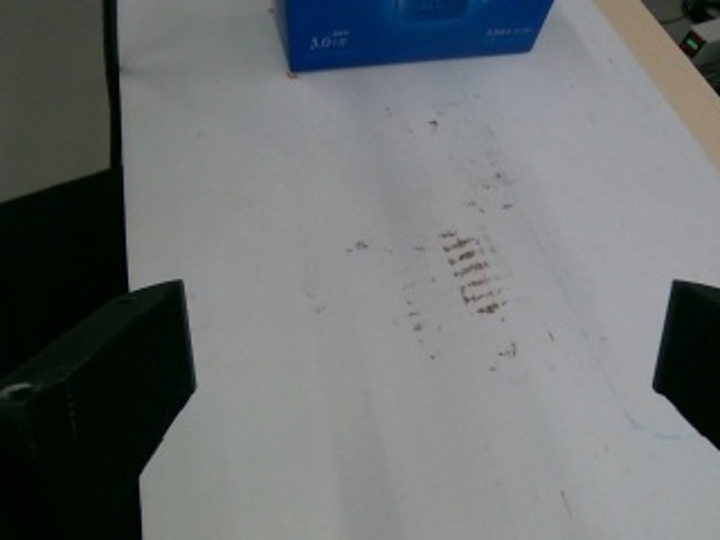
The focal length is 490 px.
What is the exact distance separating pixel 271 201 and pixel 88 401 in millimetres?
324

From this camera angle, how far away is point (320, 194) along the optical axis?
38.6 centimetres

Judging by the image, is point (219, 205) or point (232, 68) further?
point (232, 68)

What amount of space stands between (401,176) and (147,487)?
280mm

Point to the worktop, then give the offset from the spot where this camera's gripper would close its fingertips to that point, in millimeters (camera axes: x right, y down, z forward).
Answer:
[716,124], offset (337, -149, 351)

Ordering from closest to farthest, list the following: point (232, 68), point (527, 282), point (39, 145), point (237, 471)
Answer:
point (237, 471) < point (527, 282) < point (232, 68) < point (39, 145)

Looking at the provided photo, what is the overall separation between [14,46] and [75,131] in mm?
375

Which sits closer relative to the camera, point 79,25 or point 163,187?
point 163,187

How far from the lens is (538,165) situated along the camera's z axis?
1.365 feet

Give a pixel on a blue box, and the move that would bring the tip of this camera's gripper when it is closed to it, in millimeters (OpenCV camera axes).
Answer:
(415, 30), offset (36, -220, 321)

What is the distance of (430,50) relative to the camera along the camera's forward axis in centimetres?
45.7

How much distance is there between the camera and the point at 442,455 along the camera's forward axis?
0.30 m

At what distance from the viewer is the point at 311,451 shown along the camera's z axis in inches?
11.66

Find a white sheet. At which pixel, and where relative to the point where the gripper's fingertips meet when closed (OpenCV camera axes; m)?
(275, 169), offset (-0.081, -0.087, 0.283)

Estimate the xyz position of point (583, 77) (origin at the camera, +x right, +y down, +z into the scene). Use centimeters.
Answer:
(22.3, -19.2, 47.6)

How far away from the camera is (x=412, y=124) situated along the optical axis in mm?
429

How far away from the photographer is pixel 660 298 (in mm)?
362

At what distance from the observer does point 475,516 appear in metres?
0.28

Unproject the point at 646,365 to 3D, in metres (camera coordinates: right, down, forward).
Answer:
(0.202, 0.067, 0.335)
